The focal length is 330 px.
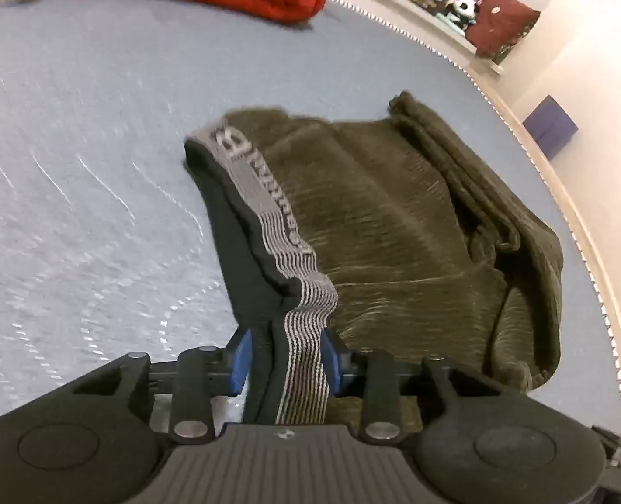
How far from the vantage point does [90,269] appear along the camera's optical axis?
206 mm

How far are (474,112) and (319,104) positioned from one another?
749 millimetres

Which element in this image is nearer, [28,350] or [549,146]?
[28,350]

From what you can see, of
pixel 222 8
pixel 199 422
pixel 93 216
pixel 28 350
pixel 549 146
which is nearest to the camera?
pixel 199 422

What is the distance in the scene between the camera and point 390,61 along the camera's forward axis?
78.4 cm

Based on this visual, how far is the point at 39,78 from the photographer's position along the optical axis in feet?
0.858

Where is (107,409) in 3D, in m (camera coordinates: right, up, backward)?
(-0.046, -0.036, -0.057)

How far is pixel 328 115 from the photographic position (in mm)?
461

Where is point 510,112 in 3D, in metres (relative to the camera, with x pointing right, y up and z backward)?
(0.847, 0.584, -1.085)

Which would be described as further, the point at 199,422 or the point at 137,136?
the point at 137,136

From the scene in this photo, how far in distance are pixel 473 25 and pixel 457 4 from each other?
5.17 inches

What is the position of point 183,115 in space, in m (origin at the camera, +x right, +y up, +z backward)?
(-0.145, 0.160, -0.332)

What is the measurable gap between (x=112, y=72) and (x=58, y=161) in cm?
17.6

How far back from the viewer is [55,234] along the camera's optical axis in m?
0.203

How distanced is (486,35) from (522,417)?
170.6 cm

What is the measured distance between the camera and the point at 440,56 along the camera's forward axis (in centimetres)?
120.3

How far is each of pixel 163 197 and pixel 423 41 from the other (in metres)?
1.415

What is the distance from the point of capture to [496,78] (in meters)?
1.320

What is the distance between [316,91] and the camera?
49.0cm

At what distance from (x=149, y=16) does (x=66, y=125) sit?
1.182 ft

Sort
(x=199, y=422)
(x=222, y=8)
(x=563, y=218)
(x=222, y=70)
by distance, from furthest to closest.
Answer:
(x=563, y=218) → (x=222, y=8) → (x=222, y=70) → (x=199, y=422)

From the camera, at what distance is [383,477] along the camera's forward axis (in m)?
0.047

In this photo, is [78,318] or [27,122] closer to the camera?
[78,318]
